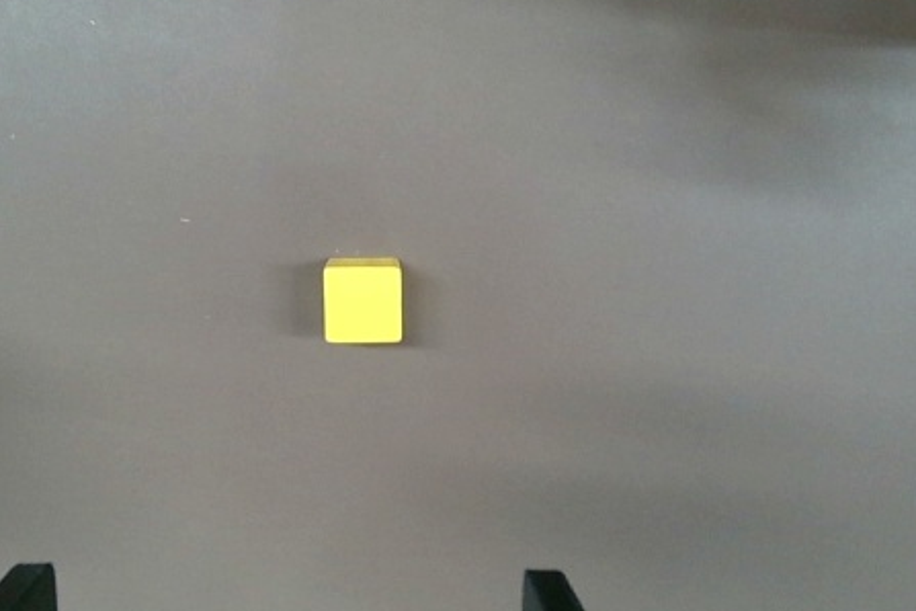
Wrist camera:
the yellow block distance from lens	510 mm
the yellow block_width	49 mm
